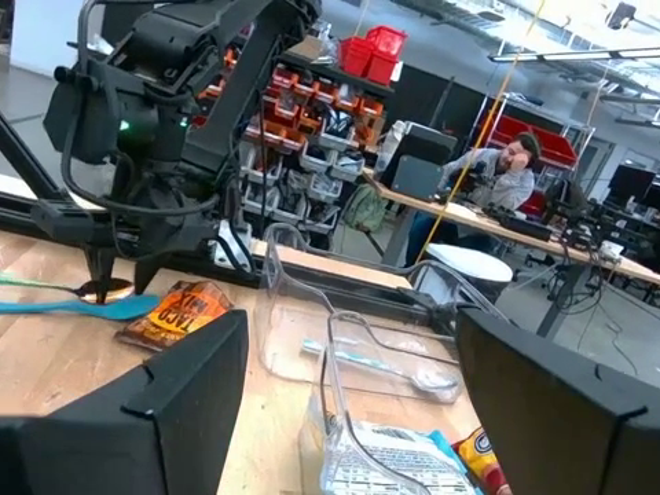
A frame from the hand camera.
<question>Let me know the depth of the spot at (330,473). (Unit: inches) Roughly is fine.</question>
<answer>11 inches</answer>
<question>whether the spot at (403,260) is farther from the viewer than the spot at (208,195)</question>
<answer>yes</answer>
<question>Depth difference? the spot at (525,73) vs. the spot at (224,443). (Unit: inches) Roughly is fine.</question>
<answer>181 inches</answer>
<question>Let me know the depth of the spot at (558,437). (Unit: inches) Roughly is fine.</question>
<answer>3 inches</answer>
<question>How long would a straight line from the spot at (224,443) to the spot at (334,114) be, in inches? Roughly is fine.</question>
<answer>82 inches</answer>
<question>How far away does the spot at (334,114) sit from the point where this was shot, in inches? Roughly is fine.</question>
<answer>81 inches</answer>
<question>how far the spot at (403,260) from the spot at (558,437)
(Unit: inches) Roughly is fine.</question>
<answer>103 inches</answer>
